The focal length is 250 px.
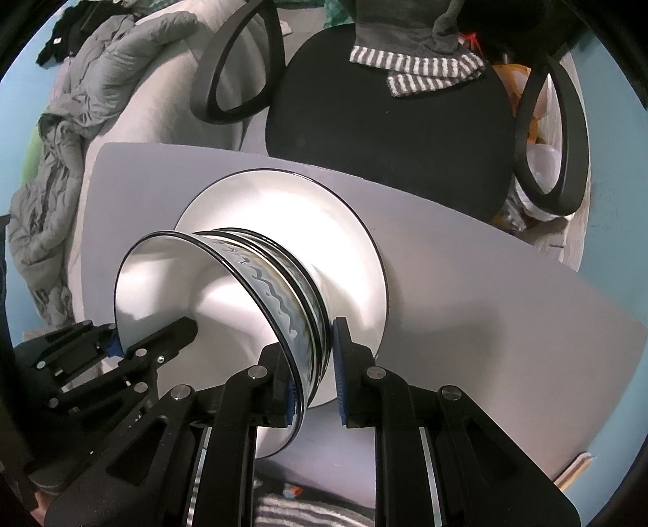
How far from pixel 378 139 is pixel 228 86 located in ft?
2.21

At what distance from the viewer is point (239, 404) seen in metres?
0.06

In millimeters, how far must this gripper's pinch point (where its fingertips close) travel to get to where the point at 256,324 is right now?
35

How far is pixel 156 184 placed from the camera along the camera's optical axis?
0.759ft

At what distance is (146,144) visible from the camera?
9.11 inches

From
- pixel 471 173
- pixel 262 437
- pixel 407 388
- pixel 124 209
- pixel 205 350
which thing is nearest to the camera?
pixel 407 388

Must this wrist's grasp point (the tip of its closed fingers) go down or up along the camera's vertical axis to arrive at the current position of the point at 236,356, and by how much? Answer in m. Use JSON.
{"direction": "down", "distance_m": 0.021}

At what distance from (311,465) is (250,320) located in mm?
236

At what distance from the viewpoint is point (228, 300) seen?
0.454 ft

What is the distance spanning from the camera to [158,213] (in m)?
0.23

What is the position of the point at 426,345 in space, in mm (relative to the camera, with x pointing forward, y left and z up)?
(183, -93, -69)

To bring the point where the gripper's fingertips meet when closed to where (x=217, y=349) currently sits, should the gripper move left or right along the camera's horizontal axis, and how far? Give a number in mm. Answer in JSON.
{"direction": "left", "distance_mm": 60}

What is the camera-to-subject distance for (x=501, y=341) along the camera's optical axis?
165 mm

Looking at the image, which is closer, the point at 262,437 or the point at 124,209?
the point at 262,437

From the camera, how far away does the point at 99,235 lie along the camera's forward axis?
10.73 inches

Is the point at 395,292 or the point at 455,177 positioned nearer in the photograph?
the point at 395,292

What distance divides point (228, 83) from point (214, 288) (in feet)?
2.93

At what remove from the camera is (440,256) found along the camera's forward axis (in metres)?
0.17

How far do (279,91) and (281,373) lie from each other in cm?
49.1

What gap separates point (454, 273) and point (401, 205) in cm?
6.7

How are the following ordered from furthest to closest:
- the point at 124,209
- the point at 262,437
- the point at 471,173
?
the point at 471,173, the point at 124,209, the point at 262,437

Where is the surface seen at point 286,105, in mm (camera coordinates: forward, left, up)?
(402, 49, 291)

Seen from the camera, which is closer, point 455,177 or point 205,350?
point 205,350

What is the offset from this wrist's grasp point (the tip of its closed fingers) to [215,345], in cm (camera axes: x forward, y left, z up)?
(0.9, 6.1, -1.5)

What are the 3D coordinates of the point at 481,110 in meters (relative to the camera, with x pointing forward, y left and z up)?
(0.312, -0.303, 0.271)

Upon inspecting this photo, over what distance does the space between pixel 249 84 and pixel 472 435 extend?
1083 millimetres

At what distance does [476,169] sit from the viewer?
339 mm
